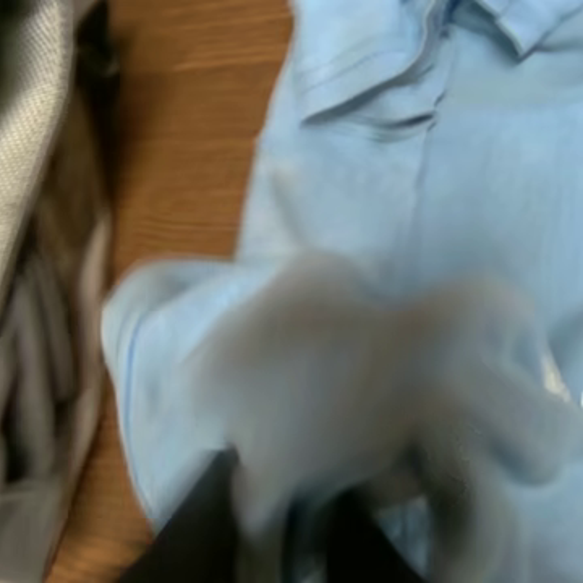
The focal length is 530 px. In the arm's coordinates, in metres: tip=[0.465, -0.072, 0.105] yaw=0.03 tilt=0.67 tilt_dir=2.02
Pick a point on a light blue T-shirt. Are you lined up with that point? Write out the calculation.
Light blue T-shirt: at (536, 143)
Going straight down, the gripper lands at: (360, 425)
Offset right in the picture ~ 0.064 m
Offset up in the picture ~ 0.099 m
Picture right, in the arm's axes = (cos(yaw), sin(yaw)) = (cos(0.03), sin(0.03)) = (1.000, 0.030)
Picture up, in the arm's axes = (-sin(yaw), cos(yaw)) = (-0.030, 1.000)
Move = offset right * picture right + offset up * picture up = 0.064 * (1.000, 0.030) + 0.099 * (-0.030, 1.000) = (0.061, 0.101) m
Target = tip + move = (0.465, -0.072) + (0.061, 0.101) = (0.526, 0.029) m
Distance to move = sqrt(0.061**2 + 0.101**2) = 0.118 m
Lined up (within 0.02 m)? 0.118 >= 0.02, so no
